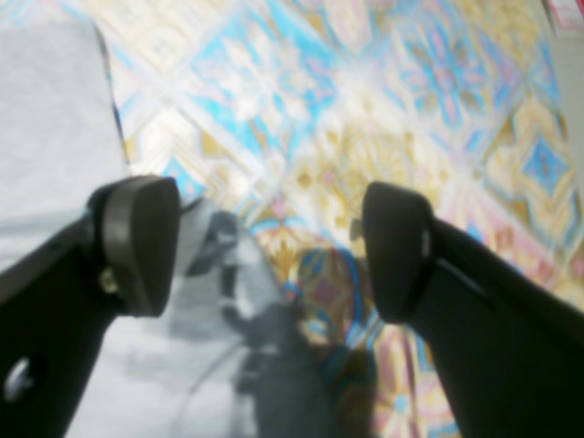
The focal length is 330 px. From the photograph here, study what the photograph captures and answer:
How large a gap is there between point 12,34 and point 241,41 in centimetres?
12.8

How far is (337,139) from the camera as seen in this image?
208mm

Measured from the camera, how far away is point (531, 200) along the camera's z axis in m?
0.236

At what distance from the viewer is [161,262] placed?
8.8 centimetres

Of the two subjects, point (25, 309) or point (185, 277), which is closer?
point (25, 309)

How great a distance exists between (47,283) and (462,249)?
8.3 centimetres

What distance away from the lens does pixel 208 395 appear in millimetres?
173

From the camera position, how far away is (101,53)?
0.594ft

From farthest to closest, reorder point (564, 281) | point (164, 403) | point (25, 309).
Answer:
point (564, 281) > point (164, 403) > point (25, 309)

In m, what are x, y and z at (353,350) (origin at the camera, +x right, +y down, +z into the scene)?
(0.035, 0.075, 0.193)

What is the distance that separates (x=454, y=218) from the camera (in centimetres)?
22.0

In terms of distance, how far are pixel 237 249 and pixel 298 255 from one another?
0.035 m

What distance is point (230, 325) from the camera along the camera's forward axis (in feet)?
0.588

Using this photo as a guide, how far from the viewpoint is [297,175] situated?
0.198m

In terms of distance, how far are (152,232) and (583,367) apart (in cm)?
8.5

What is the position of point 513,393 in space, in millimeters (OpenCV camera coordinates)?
(37, 29, 59)

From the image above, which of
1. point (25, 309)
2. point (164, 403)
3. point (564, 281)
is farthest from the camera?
point (564, 281)

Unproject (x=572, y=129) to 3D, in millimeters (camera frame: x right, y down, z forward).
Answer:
(199, -64, 253)

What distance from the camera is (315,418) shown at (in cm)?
18.4

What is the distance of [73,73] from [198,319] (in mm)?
153

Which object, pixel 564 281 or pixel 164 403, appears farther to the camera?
pixel 564 281

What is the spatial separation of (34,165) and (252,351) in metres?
0.153

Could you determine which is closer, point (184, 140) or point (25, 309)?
point (25, 309)
